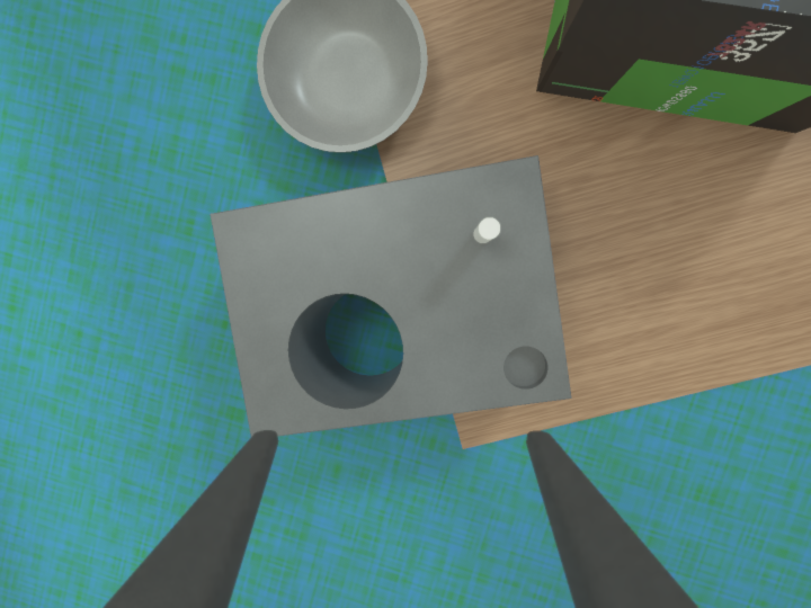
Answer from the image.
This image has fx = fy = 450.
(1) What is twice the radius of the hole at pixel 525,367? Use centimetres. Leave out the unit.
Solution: 1.7
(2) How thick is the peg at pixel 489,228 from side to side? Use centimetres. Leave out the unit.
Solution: 0.7
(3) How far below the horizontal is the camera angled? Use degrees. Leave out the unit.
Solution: 84
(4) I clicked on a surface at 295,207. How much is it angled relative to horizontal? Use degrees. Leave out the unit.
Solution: 0
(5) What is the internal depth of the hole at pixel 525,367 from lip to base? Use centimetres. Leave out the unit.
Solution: 0.5
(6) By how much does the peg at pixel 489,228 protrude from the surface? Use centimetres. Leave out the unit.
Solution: 2.5
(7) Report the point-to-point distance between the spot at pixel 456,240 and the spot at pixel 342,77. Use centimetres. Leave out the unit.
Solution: 11.6
